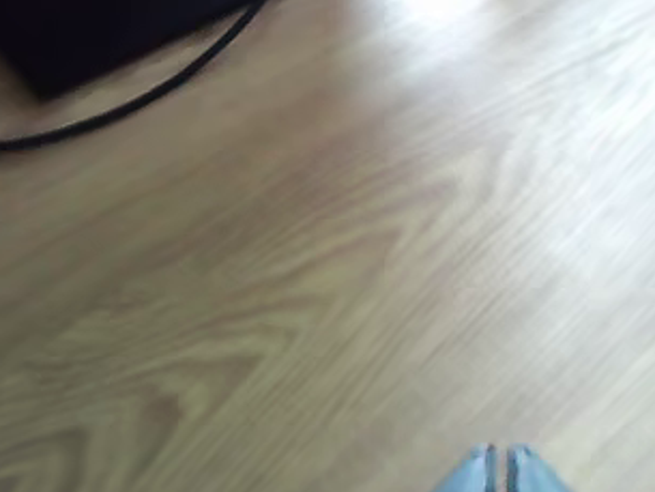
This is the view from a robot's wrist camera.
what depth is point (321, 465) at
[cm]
31.1 cm
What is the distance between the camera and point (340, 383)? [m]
0.331 m
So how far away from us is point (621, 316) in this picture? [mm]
332 mm
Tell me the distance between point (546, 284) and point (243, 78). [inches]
6.9 in
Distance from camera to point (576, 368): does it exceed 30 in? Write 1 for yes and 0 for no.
0
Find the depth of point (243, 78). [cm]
44.5 cm
